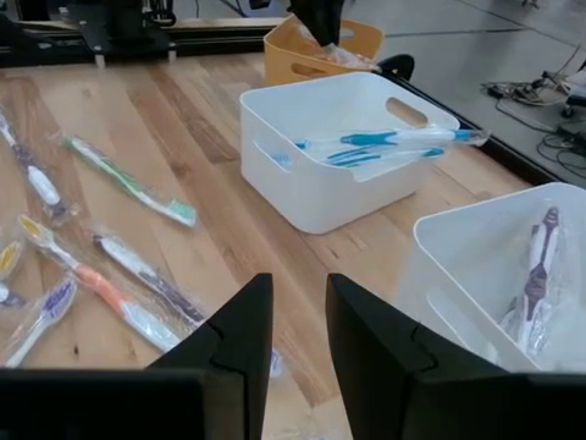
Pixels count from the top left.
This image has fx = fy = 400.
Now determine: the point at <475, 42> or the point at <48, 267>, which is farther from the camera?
The point at <475, 42>.
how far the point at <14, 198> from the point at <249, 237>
21.0 cm.
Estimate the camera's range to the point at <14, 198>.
32.8 cm.
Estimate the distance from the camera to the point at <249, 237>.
34.9 cm.
